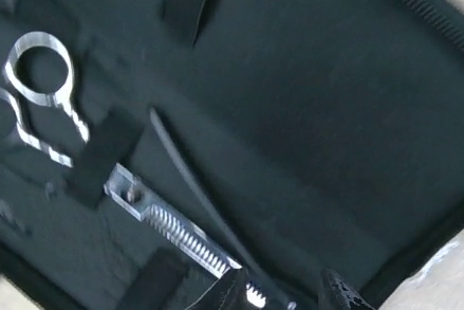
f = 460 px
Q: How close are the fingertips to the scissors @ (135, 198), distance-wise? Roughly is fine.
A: 0.08 meters
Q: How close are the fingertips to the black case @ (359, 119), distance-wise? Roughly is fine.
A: 0.07 meters
